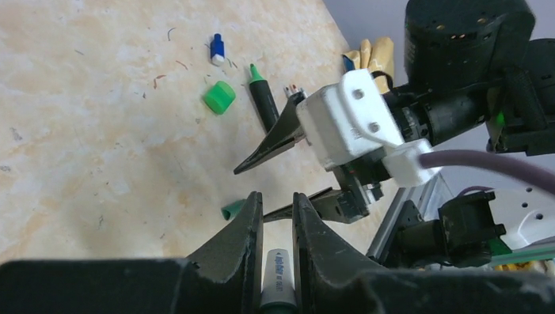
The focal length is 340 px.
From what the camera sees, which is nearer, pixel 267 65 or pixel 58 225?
pixel 58 225

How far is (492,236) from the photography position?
1.369ft

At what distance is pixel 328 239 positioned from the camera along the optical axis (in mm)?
92

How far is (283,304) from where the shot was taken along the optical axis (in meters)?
0.09

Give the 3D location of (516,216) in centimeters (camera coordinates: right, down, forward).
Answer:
(28.9, 7.2, 40.8)

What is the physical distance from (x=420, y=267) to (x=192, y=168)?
14.93 inches

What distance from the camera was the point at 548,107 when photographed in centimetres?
21.7

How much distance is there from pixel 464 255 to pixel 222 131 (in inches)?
13.91

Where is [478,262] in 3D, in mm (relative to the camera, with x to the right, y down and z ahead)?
(267, 141, 449)

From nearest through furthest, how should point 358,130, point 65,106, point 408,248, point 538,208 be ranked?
point 358,130, point 65,106, point 538,208, point 408,248

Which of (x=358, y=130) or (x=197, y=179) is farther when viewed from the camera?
(x=197, y=179)

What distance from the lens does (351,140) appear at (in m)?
0.18

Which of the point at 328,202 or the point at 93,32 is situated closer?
the point at 328,202

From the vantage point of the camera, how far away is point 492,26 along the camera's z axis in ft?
0.63

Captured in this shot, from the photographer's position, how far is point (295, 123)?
253mm

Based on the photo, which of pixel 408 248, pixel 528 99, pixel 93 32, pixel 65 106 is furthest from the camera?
pixel 408 248

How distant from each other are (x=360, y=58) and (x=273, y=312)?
61.0cm

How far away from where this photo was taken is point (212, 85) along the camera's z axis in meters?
0.38

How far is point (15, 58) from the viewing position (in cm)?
25.0

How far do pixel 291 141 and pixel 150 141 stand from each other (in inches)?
4.99

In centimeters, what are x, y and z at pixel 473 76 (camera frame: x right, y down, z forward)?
(12.8, -5.3, 22.0)

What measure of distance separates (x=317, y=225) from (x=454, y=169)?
2.522 ft

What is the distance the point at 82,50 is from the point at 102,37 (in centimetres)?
2.5
